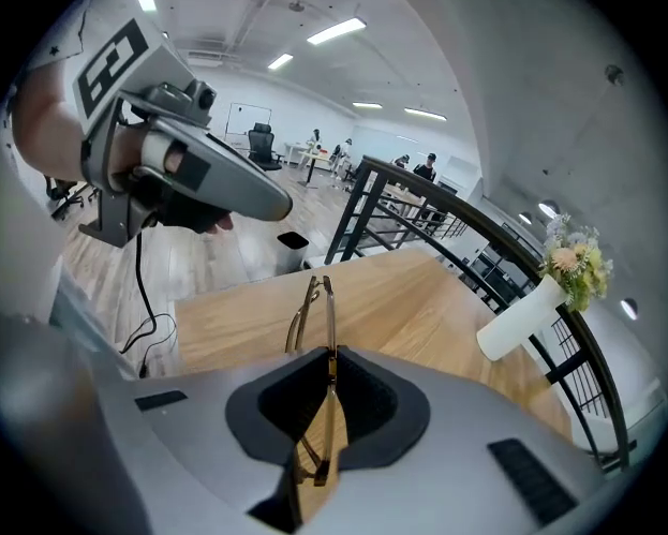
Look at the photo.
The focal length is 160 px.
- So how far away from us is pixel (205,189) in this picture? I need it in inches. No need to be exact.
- Somewhere near 3in.
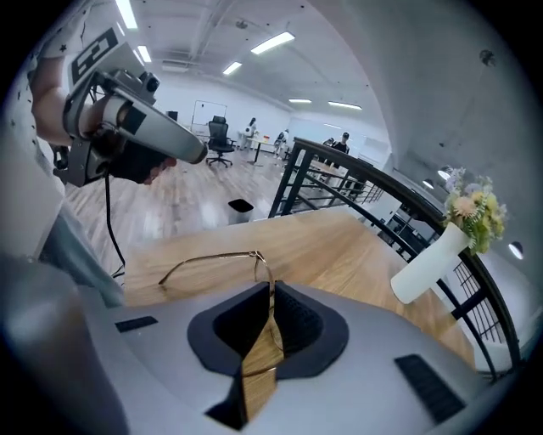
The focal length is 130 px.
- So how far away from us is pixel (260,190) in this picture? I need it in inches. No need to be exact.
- Somewhere near 94in.
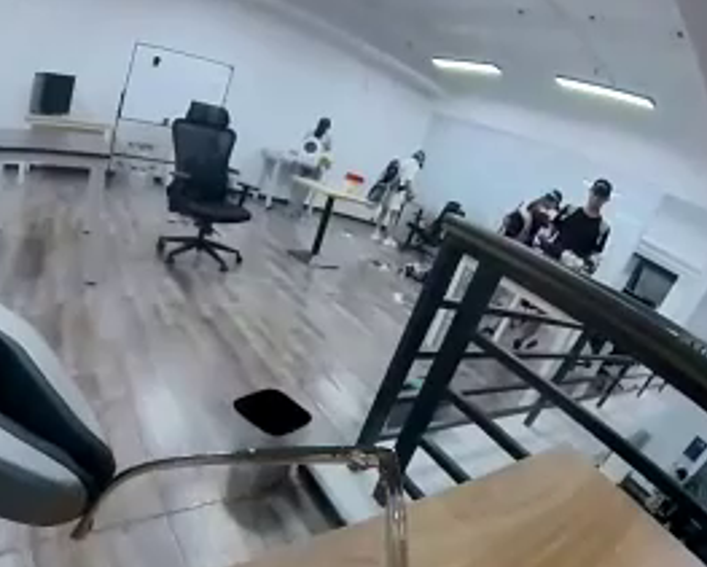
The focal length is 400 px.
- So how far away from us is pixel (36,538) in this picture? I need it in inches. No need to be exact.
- Somewhere near 33in.
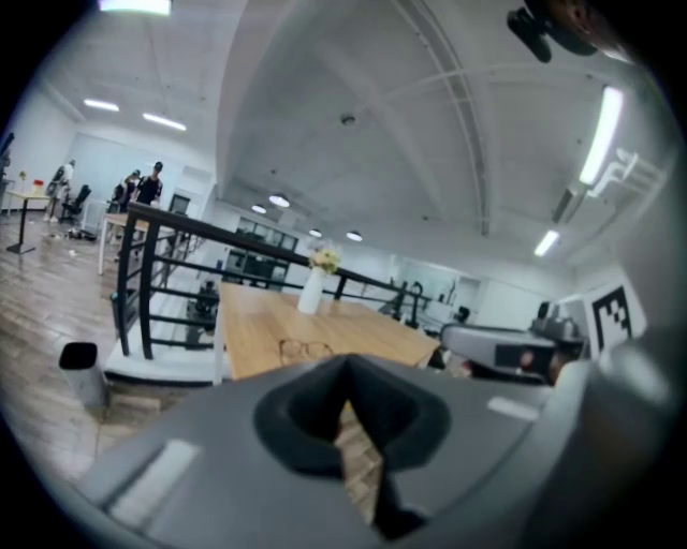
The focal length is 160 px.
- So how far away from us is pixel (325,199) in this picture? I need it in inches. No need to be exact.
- Somewhere near 210in.
